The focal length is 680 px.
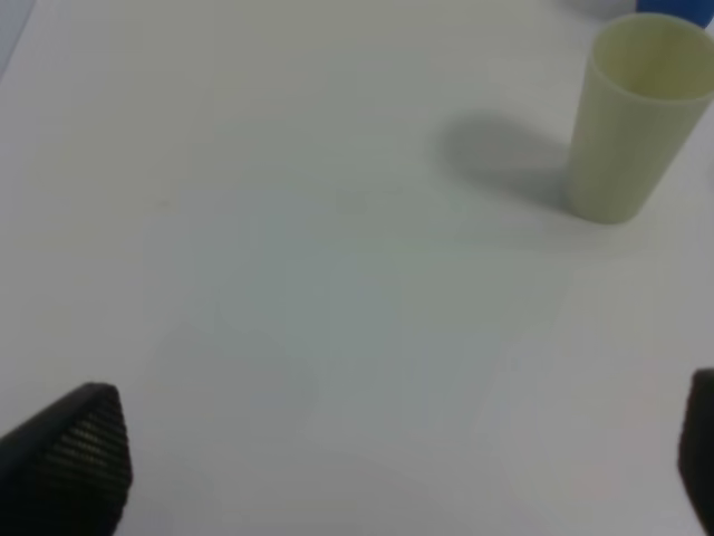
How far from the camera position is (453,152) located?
1.499ft

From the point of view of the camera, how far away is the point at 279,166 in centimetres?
45.1

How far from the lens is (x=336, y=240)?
1.343 feet

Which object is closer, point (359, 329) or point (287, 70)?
point (359, 329)

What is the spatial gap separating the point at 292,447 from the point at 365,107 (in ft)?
0.852

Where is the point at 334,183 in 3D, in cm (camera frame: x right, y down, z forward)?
(-1.4, -5.2, 44.0)

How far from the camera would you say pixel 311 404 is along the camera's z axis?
341 mm

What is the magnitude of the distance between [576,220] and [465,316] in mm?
102

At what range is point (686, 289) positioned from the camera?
0.382 meters

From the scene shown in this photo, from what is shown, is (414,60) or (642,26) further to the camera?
(414,60)

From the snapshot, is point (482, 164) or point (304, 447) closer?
point (304, 447)

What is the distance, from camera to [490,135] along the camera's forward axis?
1.532 feet

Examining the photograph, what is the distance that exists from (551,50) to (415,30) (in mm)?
107

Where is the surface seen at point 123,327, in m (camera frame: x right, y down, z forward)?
(-0.127, 0.035, 0.372)

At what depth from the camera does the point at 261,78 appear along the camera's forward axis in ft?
1.675

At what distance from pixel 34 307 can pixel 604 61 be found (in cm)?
34.0

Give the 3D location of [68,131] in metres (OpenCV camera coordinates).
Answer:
(-0.201, -0.093, 0.478)

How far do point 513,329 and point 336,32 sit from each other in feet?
0.992

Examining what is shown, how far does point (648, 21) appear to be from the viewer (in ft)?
1.172

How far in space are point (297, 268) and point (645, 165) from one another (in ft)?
0.653

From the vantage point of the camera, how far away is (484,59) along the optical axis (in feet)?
1.711
